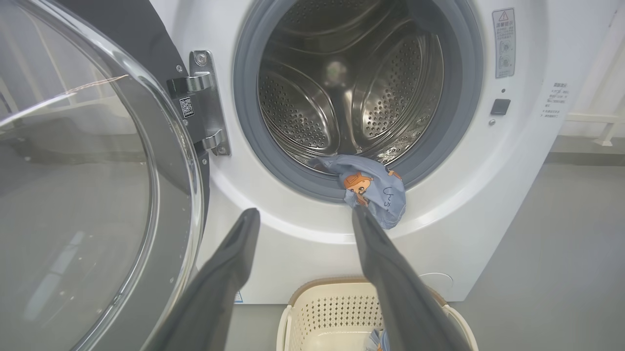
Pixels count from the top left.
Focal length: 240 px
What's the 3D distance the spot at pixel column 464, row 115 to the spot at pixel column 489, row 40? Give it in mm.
98 mm
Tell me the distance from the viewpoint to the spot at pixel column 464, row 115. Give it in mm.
342 mm
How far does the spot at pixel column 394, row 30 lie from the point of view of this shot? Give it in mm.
577 mm
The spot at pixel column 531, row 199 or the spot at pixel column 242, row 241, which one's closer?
the spot at pixel column 242, row 241
